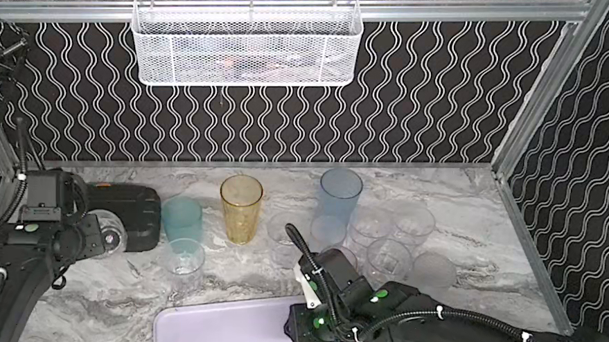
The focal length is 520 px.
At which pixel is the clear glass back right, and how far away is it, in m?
(413, 221), 1.070 m
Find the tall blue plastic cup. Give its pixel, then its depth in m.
(340, 188), 0.994 m
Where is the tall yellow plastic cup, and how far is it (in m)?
(242, 203), 0.975 m
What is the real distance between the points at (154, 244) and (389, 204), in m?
0.531
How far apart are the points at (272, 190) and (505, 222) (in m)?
0.510
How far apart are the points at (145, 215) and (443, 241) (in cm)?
62.9
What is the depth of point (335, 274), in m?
0.695
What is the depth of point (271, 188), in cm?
119.6
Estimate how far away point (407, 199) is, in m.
1.163
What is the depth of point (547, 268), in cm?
109.7
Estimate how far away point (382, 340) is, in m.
0.629
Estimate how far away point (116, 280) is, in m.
1.032
